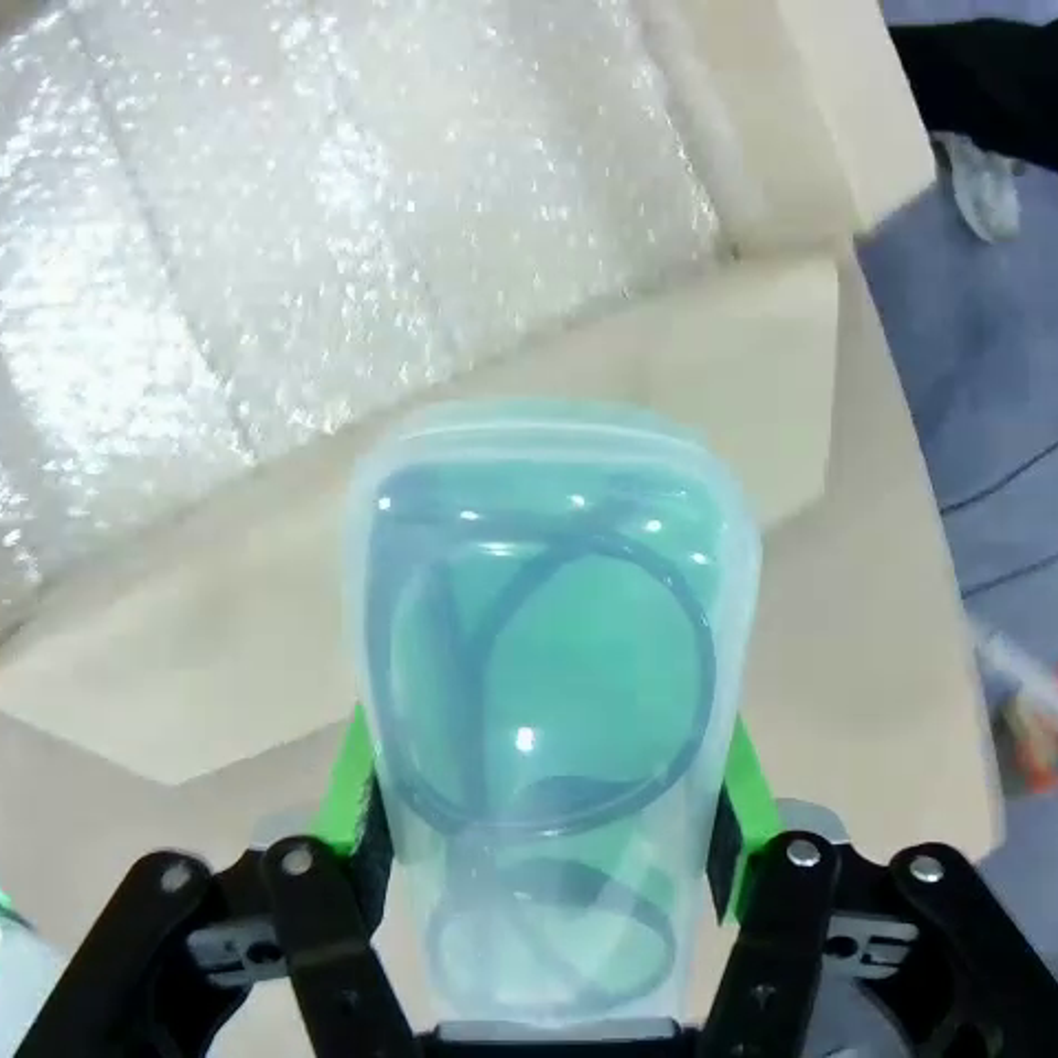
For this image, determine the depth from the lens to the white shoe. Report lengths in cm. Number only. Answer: 117.9
